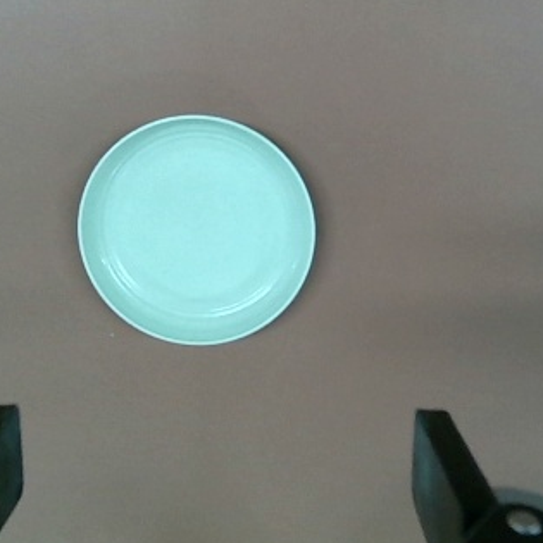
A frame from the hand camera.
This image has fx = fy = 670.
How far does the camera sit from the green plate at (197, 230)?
about 579mm
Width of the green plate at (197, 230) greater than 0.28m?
nope
